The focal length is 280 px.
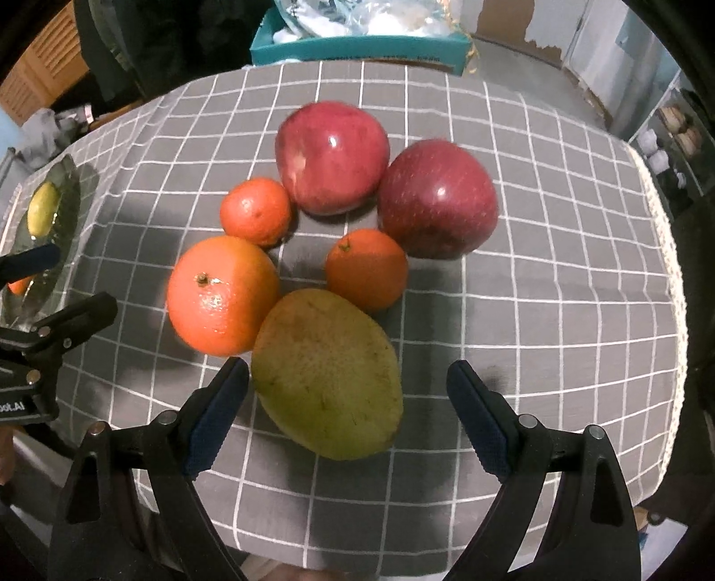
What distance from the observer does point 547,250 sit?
168 millimetres

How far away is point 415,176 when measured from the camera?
12.0cm

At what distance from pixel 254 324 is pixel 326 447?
6.7 centimetres

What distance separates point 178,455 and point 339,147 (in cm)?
14.4

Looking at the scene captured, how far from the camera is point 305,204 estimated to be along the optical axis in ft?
0.503

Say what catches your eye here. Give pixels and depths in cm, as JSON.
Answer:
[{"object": "green mango", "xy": [329, 380], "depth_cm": 8.7}]

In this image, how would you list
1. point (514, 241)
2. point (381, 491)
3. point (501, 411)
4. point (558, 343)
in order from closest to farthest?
1. point (501, 411)
2. point (381, 491)
3. point (558, 343)
4. point (514, 241)

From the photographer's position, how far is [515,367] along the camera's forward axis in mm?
147

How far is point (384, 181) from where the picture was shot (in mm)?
132

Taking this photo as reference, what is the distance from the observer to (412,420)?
13.9cm

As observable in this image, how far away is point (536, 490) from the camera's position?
4.0 cm

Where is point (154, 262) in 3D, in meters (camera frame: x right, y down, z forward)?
(-0.146, -0.021, 0.173)

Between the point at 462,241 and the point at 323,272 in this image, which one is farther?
the point at 323,272

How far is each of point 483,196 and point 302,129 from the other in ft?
0.329

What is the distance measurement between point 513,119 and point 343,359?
260 millimetres

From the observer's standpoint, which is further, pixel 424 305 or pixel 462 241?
pixel 424 305

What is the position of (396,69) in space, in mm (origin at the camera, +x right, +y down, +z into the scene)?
(47, -206, 195)

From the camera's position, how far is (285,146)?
0.143m
